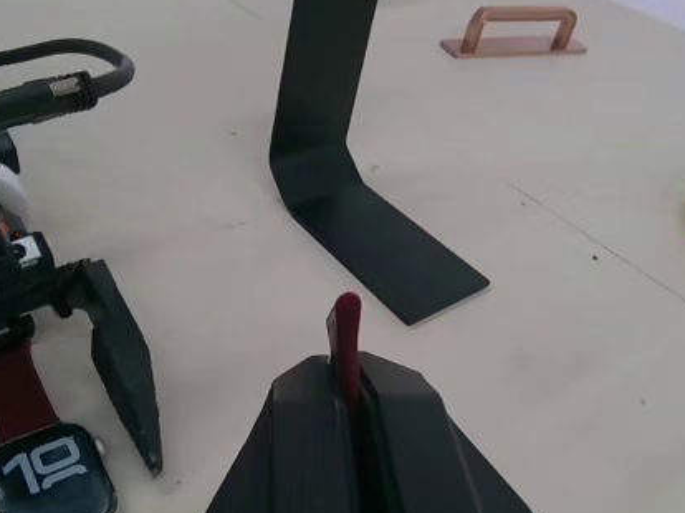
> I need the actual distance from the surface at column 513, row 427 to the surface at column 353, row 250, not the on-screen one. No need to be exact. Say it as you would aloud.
eleven centimetres
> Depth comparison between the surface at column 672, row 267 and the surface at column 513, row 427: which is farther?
the surface at column 672, row 267
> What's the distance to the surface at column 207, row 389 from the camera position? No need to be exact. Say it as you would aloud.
twenty-three centimetres
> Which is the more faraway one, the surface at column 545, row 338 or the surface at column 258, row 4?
the surface at column 258, row 4
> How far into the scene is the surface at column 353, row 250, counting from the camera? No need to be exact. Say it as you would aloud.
thirty-one centimetres
